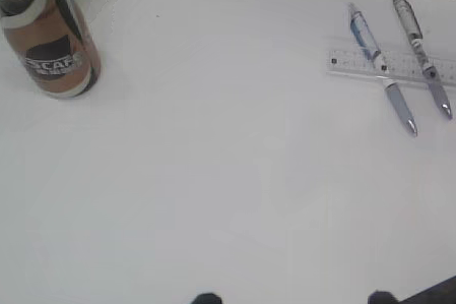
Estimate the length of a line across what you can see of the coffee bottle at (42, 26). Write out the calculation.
Real span ≈ 5.5 cm
Edges: (9, 43), (79, 8)
Apparent span = √((79 - 9)² + (43 - 8)²) = 78 px
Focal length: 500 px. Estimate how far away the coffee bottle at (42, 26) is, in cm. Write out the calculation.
Depth = focal length × real span / apparent span = 500 × 5.5 / 78 = 35.3 cm
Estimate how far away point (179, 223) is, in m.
0.426
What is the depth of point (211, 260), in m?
0.422
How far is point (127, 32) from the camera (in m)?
0.462
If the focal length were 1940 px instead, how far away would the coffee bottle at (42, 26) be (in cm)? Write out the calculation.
Depth = focal length × real span / apparent span = 1940 × 5.5 / 78 = 136.8 cm
